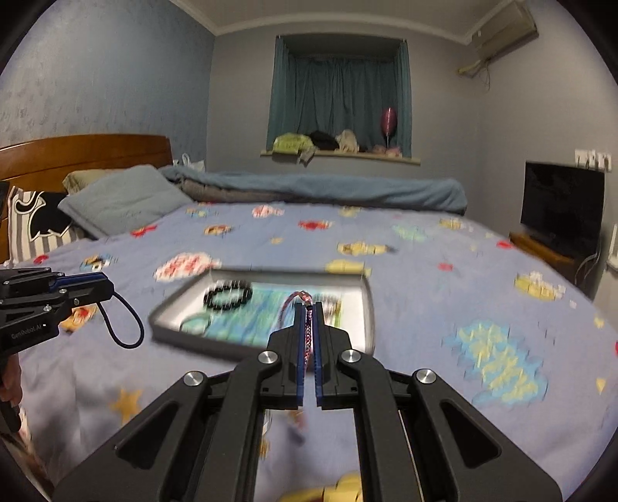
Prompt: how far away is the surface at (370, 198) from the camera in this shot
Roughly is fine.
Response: Roughly 117 centimeters

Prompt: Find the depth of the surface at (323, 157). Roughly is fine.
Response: Roughly 225 centimeters

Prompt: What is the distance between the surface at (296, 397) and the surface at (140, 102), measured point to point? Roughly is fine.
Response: Roughly 209 centimeters

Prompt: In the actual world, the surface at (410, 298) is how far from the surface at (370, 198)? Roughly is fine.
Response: Roughly 89 centimeters

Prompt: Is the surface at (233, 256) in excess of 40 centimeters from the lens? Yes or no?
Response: Yes

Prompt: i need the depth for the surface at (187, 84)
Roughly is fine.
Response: Roughly 170 centimeters

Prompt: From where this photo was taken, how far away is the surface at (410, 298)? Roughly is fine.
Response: Roughly 37 centimeters

